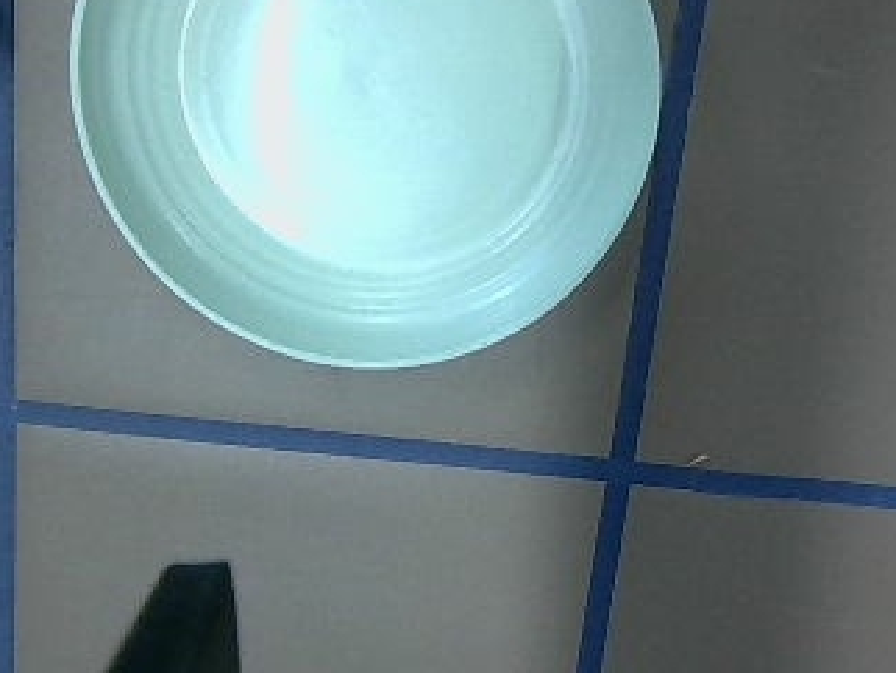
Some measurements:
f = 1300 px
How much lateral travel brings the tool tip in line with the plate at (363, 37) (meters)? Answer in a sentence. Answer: That's 0.076 m to the left.
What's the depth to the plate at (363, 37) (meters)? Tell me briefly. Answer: Maybe 0.448 m.
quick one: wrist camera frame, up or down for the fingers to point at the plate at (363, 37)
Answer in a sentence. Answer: Move the hand up.
